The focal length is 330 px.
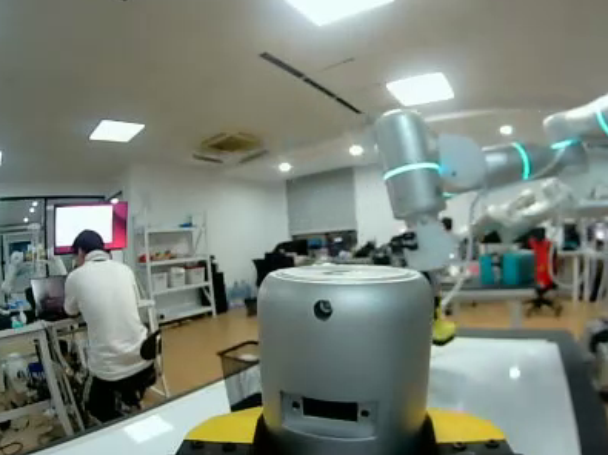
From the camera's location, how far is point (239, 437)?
3.08 inches

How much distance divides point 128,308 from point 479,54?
10.613 ft

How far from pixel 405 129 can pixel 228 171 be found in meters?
5.612

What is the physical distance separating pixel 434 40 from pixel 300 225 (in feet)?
14.403

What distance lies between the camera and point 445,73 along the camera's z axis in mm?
2739

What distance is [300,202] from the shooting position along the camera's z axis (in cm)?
623.7

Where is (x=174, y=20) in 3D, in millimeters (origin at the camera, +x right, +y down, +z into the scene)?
(-974, -1507, 1873)

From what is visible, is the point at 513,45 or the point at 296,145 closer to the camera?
the point at 513,45

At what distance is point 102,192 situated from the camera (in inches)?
199.10

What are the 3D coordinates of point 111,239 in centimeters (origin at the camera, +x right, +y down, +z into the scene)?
(-144.6, 3.7, 214.0)

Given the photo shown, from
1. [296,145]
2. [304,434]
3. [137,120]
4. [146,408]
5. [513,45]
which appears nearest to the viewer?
[304,434]

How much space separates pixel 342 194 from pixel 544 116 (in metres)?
3.601

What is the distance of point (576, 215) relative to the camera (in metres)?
1.355

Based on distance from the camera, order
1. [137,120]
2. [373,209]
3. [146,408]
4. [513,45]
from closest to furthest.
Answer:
[146,408], [513,45], [137,120], [373,209]

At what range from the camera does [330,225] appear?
5.877m

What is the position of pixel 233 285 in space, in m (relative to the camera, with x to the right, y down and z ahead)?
(-1.291, 1.010, 5.737)

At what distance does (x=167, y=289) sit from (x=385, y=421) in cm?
500.7

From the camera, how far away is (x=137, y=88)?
2681 mm

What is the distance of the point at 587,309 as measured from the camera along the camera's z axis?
2851 millimetres

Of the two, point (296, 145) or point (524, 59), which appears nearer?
point (524, 59)

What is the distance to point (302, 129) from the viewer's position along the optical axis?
430.1 cm

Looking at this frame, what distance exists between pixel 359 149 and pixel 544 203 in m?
3.935

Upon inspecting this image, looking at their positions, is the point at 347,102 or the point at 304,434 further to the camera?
the point at 347,102
